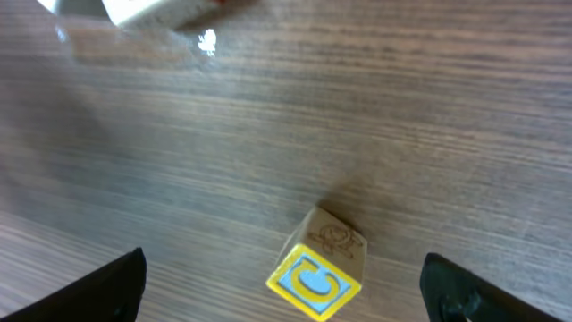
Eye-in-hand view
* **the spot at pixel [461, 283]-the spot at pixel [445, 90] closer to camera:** the spot at pixel [461, 283]
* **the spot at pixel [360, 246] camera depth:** 12.5 centimeters
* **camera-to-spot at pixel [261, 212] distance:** 14.6 centimeters
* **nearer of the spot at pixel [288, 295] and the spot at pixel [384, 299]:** the spot at pixel [288, 295]
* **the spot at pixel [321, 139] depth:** 12.3 centimeters
